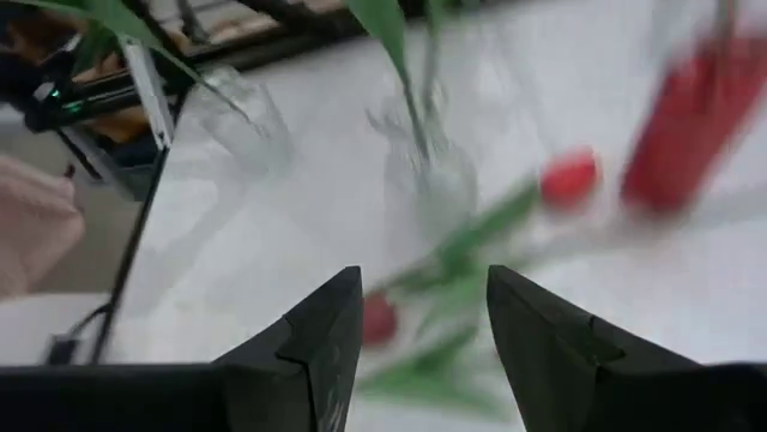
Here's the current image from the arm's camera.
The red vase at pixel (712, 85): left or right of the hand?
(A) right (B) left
A
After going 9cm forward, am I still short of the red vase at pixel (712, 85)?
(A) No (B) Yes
B
